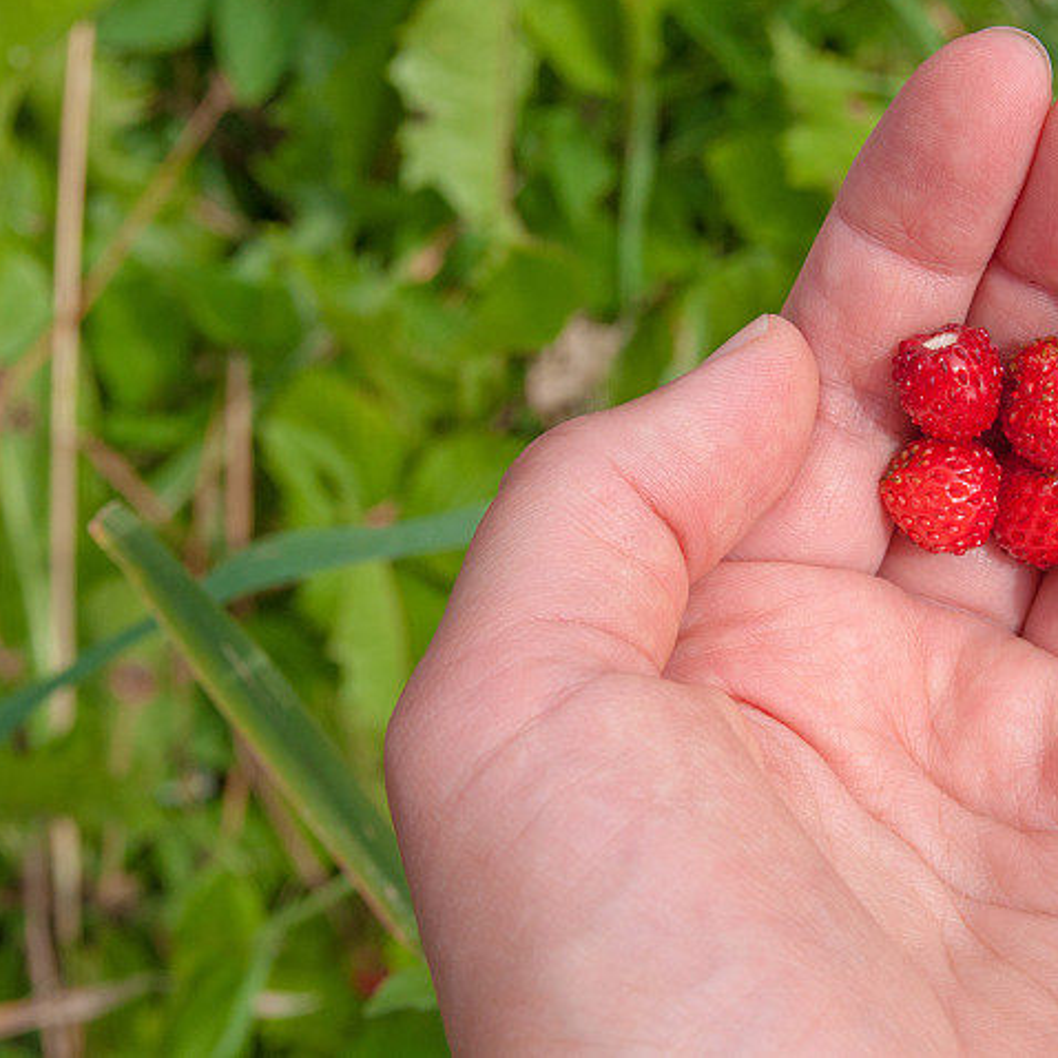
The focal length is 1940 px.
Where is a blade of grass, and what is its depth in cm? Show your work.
Pixel: (264, 716)
Opposite edges: (109, 507), (415, 928)
Size in the image = sqrt((415 - 109)^2 + (928 - 507)^2) = 520 px
True size: about 4.9 cm
Depth = focal length * true size / size in the image = 1940 * 4.9 / 520 = 18.3 cm
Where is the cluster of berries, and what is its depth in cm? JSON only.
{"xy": [1041, 470], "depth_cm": 20.2}
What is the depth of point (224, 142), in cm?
28.0
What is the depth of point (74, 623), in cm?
24.3
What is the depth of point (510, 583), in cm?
16.2
